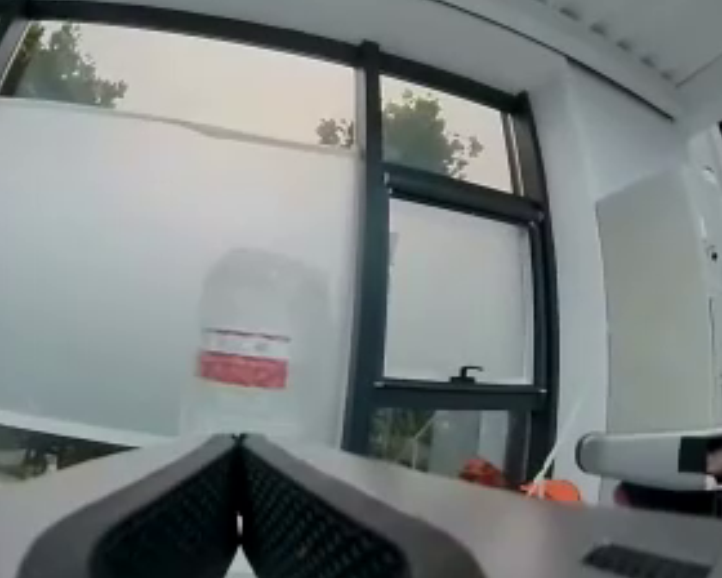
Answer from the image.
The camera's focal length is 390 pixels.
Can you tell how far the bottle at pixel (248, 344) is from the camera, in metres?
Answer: 0.680 m
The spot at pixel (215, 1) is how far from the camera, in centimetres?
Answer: 129.6 cm
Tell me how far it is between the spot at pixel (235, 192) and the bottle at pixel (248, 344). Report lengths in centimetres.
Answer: 83.4 cm
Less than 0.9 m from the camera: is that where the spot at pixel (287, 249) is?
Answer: no
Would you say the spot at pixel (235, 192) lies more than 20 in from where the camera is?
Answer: yes
